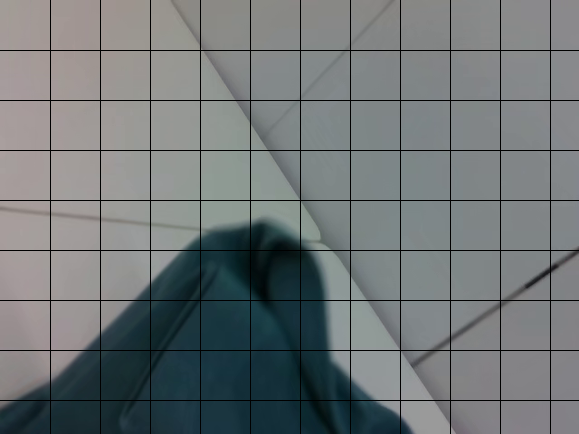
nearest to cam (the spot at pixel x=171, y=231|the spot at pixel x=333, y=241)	the spot at pixel x=171, y=231
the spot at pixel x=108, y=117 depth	0.550 m
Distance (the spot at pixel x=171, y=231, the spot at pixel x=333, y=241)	0.315 m
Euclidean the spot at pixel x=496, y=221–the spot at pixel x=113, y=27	0.532 m
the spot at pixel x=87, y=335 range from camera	0.348 m
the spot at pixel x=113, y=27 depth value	0.714 m
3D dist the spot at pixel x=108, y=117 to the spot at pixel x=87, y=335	0.272 m
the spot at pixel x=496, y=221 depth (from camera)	0.646 m
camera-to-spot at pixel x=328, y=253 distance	0.719 m
